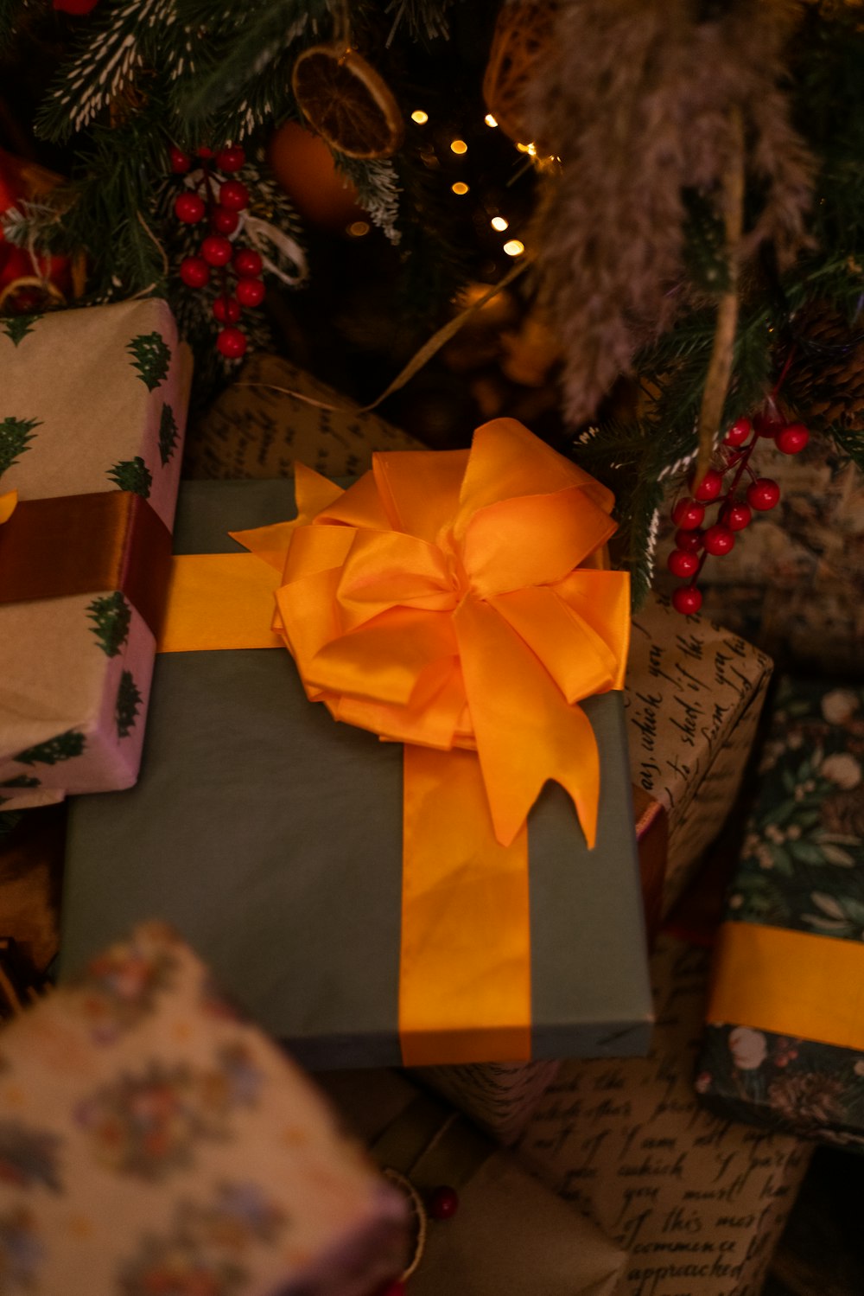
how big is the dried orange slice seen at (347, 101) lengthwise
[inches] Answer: 2.3 inches
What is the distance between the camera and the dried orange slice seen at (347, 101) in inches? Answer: 21.8 inches
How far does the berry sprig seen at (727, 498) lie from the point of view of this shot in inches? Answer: 26.0 inches
